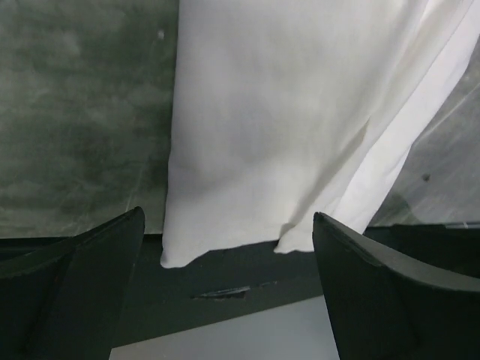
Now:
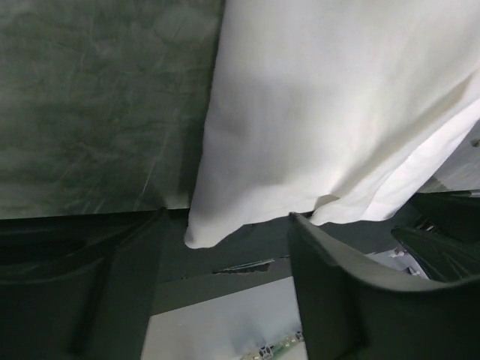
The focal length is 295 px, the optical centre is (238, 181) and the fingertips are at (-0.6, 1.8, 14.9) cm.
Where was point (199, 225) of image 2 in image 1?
[170, 246]
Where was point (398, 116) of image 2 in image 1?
[327, 153]
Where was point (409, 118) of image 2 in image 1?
[336, 155]
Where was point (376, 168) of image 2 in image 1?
[318, 197]
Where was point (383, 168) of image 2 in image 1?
[325, 196]
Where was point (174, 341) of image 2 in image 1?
out of view
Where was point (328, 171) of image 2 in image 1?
[282, 201]
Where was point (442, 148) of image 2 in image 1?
[380, 180]
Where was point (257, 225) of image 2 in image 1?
[226, 251]
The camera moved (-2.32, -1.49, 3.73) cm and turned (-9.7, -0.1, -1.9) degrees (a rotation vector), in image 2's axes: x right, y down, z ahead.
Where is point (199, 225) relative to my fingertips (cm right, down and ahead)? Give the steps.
Match in image 1: (170, 246)
Lens distortion: small
Corrected for the turn = (170, 246) rotated by (9.7, 0.1, 1.9) degrees = (171, 193)
Parallax in y = 193 - 225 = -32 px
Pixels from centre = 193 - 181 = 12 px
Depth = (focal length * move down - pixels from centre * move ahead) / parallax = (295 * (-1.49) - 12 * 3.73) / (-32) = (-439.55 - 44.76) / (-32) = -484.31 / (-32) = 15.1 cm
Right of the camera = (x - centre x) * depth / focal length = (199 - 238) * 15.1 / 295 = -2.0 cm
Down from the camera = (y - centre y) * depth / focal length = (225 - 181) * 15.1 / 295 = 2.3 cm
From the fingertips = (right, down, depth) - fingertips = (-2.0, 2.3, 15.1) - (-0.6, 1.8, 14.9) = (-1.4, 0.5, 0.2) cm
If I closed now, would that point be between the fingertips? yes
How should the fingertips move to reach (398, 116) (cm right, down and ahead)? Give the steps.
Match in image 1: (327, 153)
Lens distortion: small
Corrected for the turn = (327, 153) rotated by (9.7, 0.1, 1.9) degrees = (332, 104)
Parallax in x = 332 - 398 = -66 px
Pixels from centre = 332 - 238 = 94 px
Depth = (focal length * move right - pixels from centre * move ahead) / parallax = (295 * (-2.32) - 94 * 3.73) / (-66) = (-684.4 - 350.62) / (-66) = -1035.02 / (-66) = 15.7 cm
Right of the camera = (x - centre x) * depth / focal length = (398 - 238) * 15.7 / 295 = 8.5 cm
Down from the camera = (y - centre y) * depth / focal length = (116 - 181) * 15.7 / 295 = -3.5 cm
From the fingertips = (right, down, depth) - fingertips = (8.5, -3.5, 15.7) - (-0.6, 1.8, 14.9) = (9.1, -5.3, 0.8) cm
If I closed now, would that point be between the fingertips? no
